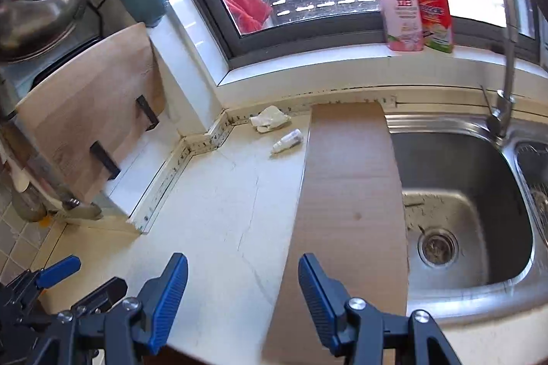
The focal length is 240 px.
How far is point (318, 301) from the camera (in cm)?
8.8
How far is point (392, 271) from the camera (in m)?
0.235
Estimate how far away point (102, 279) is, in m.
0.442
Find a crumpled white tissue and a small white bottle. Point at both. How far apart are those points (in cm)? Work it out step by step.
Crumpled white tissue: at (270, 118), depth ≈ 52.0 cm
Small white bottle: at (287, 141), depth ≈ 45.9 cm
Offset across the image ≈ 7.4 cm
Depth offset = 52.0 − 45.9 = 6.1 cm
Distance = √(offset across the image² + depth offset²) = √(7.4² + 6.1²) = 9.6 cm
